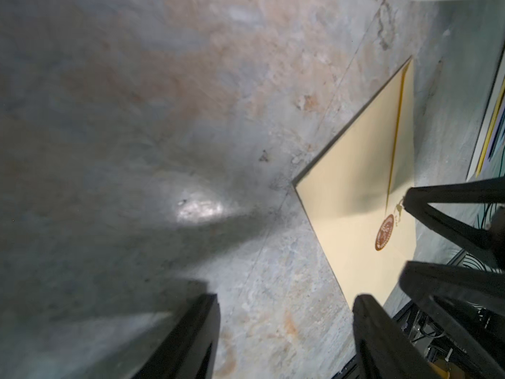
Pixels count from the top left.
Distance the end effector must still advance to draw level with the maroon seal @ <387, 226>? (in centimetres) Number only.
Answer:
9.9
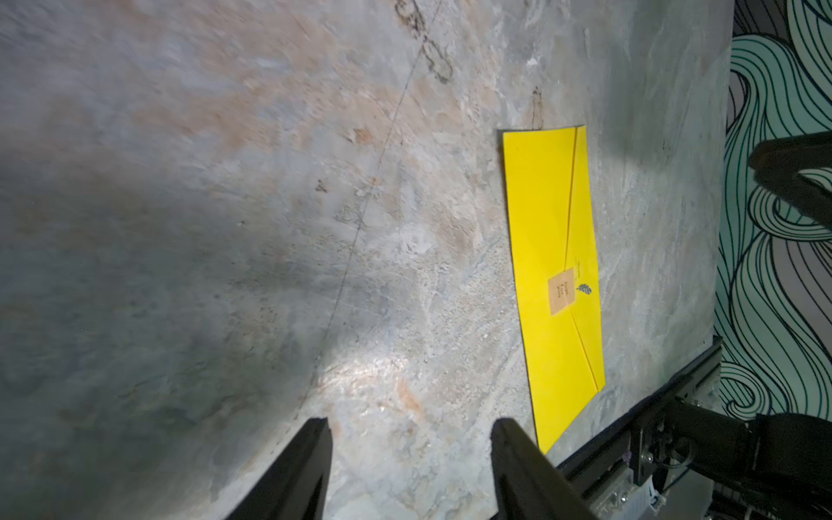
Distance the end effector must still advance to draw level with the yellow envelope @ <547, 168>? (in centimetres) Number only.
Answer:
15.2
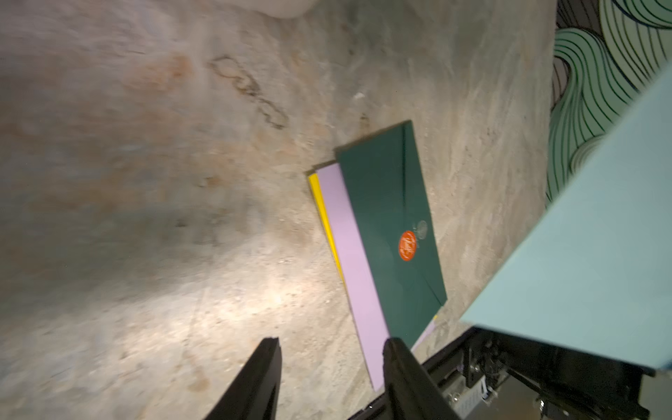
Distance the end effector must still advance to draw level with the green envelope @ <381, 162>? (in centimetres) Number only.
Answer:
16.4
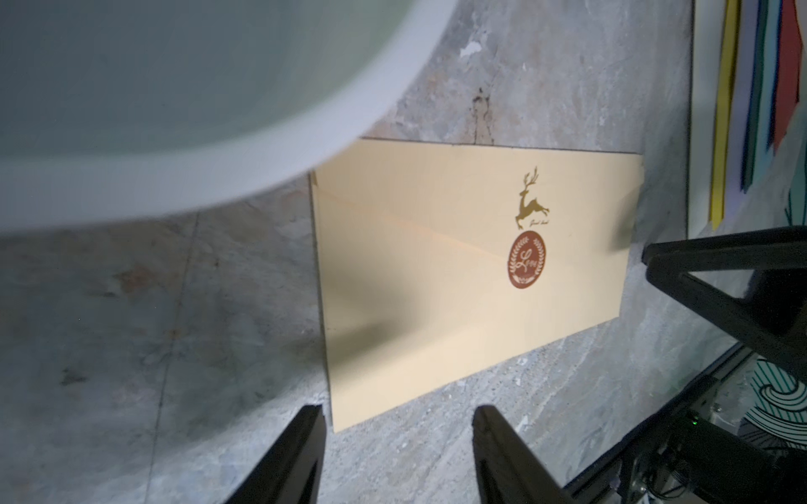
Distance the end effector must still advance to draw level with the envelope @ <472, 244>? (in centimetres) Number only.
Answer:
6.3
